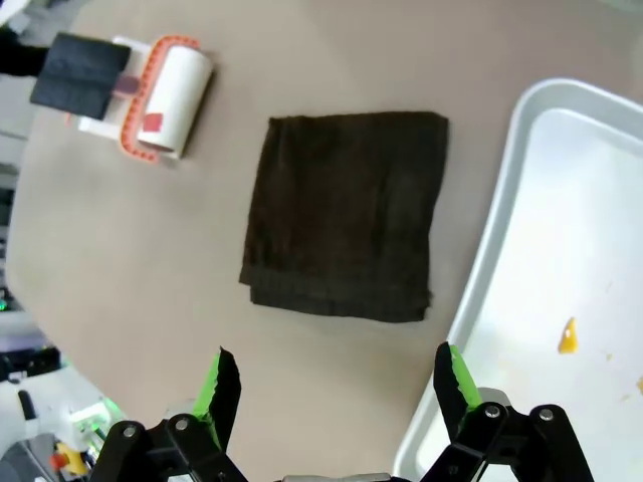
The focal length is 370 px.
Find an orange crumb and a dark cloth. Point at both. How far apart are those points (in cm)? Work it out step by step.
Orange crumb: pixel (570, 336), depth ≈ 22.5 cm
Dark cloth: pixel (347, 211), depth ≈ 28.8 cm
Gap in the image plane ≈ 19.2 cm
Depth gap = 28.8 - 22.5 = 6.3 cm
Straight-line distance = sqrt(gap in the image plane^2 + depth gap^2) = sqrt(19.2^2 + 6.3^2) = 20.2 cm
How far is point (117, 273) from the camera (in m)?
0.40
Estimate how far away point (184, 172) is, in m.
0.36
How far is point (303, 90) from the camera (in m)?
0.32
